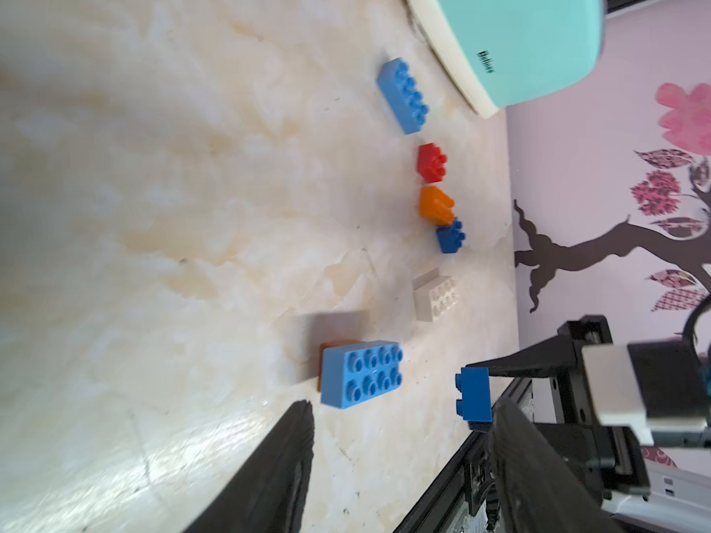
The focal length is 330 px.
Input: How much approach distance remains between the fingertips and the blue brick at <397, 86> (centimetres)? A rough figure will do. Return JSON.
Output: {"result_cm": 28}
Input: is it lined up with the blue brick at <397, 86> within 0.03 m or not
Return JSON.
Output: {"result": false}
